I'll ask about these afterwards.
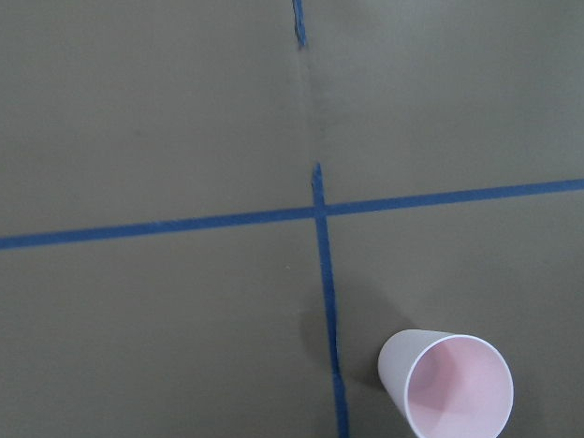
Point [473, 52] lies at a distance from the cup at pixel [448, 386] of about 29.9 centimetres.
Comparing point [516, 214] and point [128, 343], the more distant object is point [516, 214].
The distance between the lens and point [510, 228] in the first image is 39.4 centimetres.
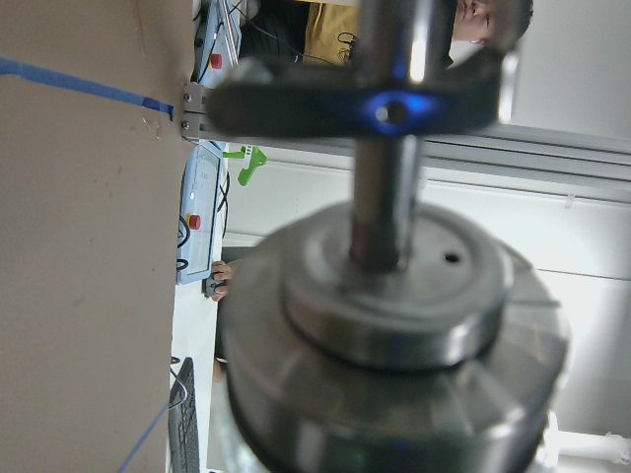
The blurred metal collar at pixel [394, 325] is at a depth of 9.9 centimetres.
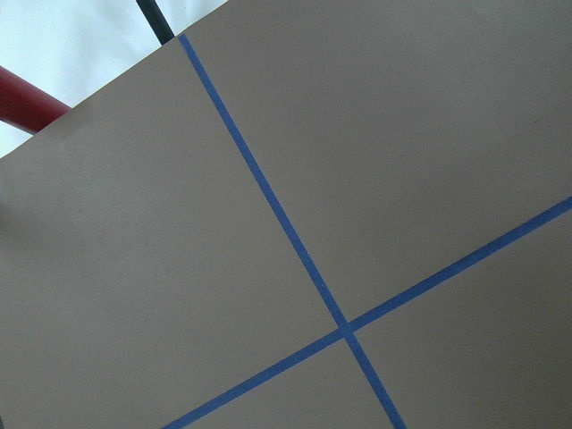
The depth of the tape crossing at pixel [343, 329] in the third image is 40.5 centimetres.
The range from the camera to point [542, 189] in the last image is 38.6 centimetres.
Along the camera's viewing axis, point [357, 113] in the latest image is 44.1 centimetres out.
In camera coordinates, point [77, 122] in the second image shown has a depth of 34.6 centimetres.
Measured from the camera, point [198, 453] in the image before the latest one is 124.9 centimetres away.
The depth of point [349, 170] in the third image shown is 43.2 centimetres.
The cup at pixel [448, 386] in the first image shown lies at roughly 36.3 centimetres from the camera.
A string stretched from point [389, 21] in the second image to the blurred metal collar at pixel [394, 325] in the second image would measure 6.2 centimetres.
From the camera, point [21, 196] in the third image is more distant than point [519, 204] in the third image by 13.6 centimetres.
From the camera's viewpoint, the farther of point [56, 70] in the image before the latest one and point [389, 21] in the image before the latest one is point [56, 70] in the image before the latest one.
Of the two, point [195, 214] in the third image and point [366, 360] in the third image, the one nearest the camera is point [366, 360] in the third image.
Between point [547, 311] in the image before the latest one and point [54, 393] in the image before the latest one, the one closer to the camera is point [547, 311] in the image before the latest one.
